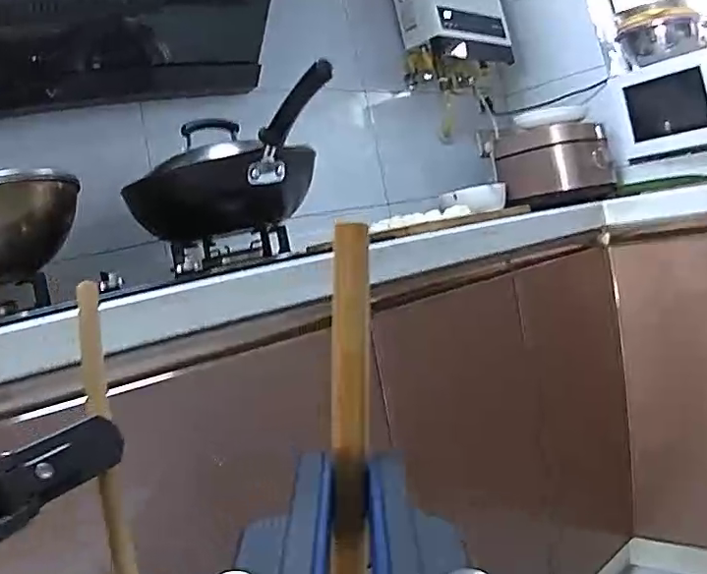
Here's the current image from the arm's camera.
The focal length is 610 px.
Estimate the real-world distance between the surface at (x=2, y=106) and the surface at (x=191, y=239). 17.8 in
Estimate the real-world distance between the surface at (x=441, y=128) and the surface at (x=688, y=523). 46.3 in
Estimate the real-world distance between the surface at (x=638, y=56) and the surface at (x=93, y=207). 55.2 in
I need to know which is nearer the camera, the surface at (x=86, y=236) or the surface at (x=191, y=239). The surface at (x=191, y=239)
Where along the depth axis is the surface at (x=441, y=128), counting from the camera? 63.8 in
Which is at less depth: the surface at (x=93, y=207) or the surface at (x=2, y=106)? The surface at (x=2, y=106)
